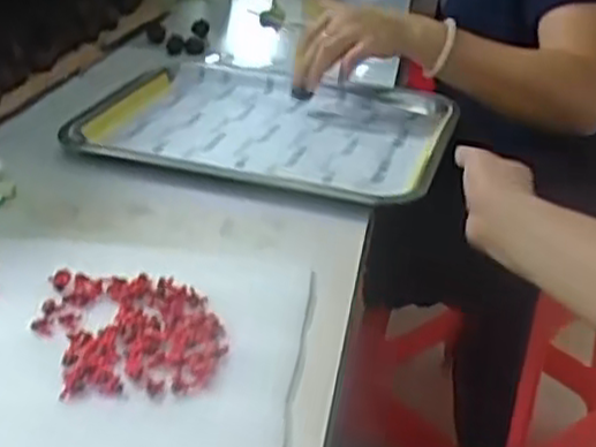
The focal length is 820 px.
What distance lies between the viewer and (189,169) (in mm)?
736

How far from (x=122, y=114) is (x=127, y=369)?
1.428 ft

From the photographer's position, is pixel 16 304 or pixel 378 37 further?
pixel 378 37

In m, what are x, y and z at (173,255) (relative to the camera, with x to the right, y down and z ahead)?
(-0.093, 0.024, 0.617)

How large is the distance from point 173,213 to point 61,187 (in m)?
0.125

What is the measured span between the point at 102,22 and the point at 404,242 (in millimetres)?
486

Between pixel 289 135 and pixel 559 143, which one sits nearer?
pixel 289 135

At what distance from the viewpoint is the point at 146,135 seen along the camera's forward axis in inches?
33.45

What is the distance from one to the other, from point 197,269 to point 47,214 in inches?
6.53

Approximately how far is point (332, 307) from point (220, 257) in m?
0.098

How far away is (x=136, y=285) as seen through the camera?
0.577m

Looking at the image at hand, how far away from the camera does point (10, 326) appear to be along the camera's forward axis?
0.543m

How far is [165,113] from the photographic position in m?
0.900

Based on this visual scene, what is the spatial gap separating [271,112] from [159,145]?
134 millimetres

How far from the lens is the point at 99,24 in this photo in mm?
1071

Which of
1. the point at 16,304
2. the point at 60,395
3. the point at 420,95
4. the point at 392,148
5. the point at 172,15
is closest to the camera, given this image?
the point at 60,395

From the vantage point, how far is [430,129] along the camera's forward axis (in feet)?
2.813

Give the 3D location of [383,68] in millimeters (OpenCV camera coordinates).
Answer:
(94, -170, 902)

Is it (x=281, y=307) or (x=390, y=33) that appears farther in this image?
(x=390, y=33)

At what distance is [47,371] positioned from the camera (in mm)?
498

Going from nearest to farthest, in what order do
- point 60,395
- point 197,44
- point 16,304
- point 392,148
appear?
point 60,395
point 16,304
point 392,148
point 197,44

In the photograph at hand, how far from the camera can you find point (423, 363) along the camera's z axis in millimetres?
1682

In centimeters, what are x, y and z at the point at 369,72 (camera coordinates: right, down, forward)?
(7.9, -16.7, 90.5)
